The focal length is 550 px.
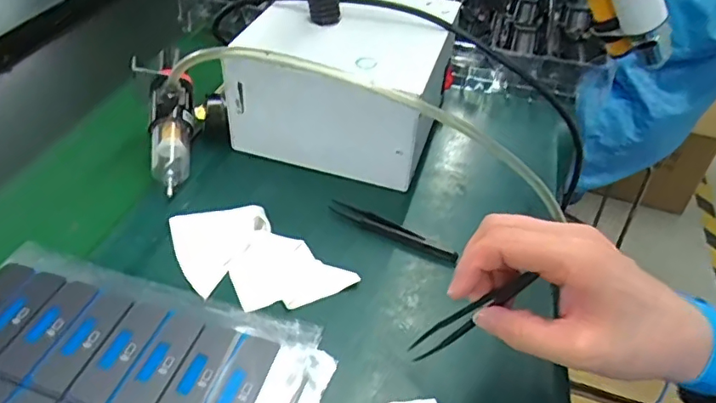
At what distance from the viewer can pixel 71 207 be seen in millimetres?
451

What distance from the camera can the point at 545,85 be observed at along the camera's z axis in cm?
60.4

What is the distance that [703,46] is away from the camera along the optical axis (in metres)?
0.67

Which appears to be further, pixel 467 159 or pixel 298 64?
pixel 467 159

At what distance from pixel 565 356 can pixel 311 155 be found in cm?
29.2

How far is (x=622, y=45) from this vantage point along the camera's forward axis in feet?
1.23

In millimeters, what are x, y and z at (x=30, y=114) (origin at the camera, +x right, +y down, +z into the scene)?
(-416, -111, 692)

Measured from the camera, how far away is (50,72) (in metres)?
0.73

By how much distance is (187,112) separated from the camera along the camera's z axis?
0.48 m

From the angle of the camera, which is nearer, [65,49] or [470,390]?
[470,390]

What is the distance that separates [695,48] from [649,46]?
1.297 feet

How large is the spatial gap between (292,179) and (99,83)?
0.52 meters

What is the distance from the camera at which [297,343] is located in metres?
0.35

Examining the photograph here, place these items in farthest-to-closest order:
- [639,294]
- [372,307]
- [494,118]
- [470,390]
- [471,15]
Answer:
[471,15]
[494,118]
[372,307]
[470,390]
[639,294]

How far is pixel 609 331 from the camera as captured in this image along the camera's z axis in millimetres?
257

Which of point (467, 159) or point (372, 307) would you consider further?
point (467, 159)

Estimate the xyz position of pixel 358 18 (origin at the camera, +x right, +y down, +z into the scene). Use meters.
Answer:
(0.000, -0.169, 0.502)

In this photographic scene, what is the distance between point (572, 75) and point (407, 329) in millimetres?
368

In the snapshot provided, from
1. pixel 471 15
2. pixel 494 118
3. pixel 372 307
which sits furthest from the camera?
pixel 471 15

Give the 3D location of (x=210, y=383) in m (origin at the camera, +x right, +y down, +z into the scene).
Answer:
(-0.087, 0.108, 0.324)

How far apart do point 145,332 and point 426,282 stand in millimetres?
197

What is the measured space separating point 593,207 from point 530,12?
990 millimetres

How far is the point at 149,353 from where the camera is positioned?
1.105 feet
